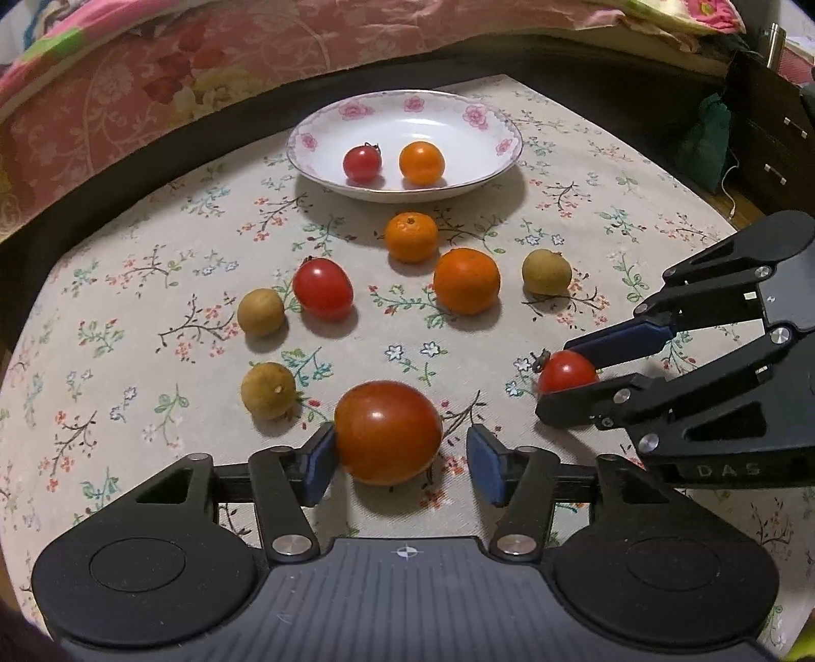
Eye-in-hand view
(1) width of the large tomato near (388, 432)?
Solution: Just about 3.9 centimetres.
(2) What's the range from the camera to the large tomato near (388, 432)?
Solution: That's 13.0 centimetres.
